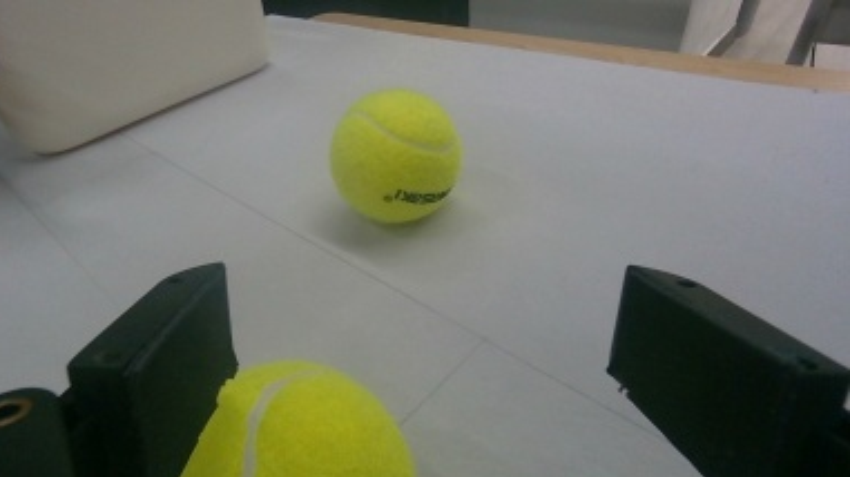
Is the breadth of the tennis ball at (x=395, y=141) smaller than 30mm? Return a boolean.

false

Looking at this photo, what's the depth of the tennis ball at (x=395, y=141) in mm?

217

